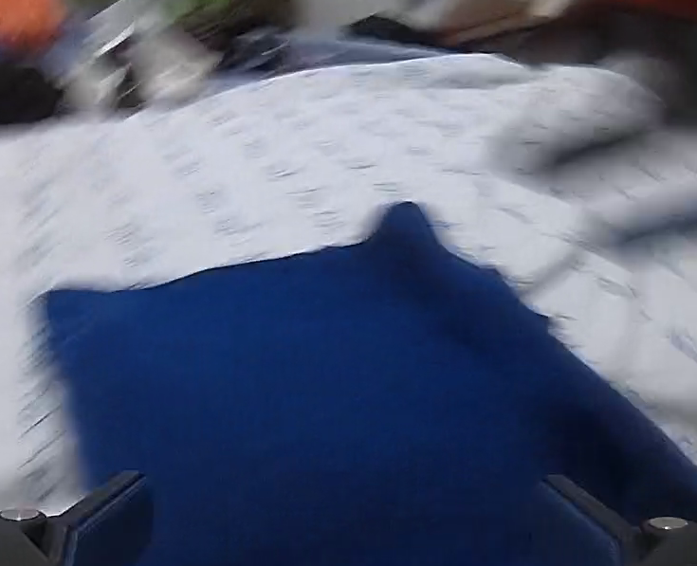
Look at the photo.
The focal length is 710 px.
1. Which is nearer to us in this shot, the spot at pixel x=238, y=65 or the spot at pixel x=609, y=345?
spot at pixel x=609, y=345
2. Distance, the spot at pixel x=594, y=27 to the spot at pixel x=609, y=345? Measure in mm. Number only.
1558
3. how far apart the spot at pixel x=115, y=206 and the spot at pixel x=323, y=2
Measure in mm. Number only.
2480
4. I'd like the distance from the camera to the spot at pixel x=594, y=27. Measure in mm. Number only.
1667
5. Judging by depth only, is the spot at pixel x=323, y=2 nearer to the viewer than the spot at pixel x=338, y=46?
No
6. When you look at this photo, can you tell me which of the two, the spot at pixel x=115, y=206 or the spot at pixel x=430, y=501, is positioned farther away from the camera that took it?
spot at pixel x=115, y=206
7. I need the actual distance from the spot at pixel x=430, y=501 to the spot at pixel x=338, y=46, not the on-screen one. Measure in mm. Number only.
928
